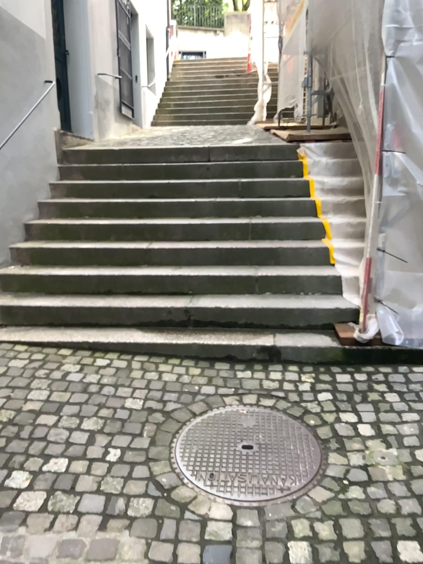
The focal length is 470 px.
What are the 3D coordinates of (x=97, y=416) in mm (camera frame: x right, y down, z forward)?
(-587, 727, 2445)

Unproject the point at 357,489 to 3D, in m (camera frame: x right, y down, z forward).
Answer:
(0.61, 0.88, 1.96)

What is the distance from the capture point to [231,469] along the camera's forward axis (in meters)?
2.11

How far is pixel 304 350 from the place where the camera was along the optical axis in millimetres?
3090

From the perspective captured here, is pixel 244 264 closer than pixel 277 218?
Yes

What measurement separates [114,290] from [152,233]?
80 centimetres

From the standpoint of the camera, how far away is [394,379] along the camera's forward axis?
275 centimetres

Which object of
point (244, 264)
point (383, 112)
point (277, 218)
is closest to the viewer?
point (383, 112)

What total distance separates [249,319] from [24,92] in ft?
9.59

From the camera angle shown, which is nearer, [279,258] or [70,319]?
[70,319]

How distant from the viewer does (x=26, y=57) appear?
432 cm

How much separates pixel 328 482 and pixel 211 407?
0.78 m

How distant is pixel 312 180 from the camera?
4633mm

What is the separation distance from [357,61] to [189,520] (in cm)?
302

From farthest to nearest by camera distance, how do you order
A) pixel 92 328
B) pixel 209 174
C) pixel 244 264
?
1. pixel 209 174
2. pixel 244 264
3. pixel 92 328

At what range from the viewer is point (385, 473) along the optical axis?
2.03 meters

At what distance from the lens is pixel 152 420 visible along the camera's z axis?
2.45 meters

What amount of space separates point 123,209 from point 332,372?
2611 millimetres

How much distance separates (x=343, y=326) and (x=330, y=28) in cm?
270

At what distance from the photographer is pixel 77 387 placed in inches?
106

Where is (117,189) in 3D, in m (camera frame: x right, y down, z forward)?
(-0.95, -0.87, 4.79)

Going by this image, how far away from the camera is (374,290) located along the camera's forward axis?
127 inches

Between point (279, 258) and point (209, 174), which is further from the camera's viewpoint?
point (209, 174)
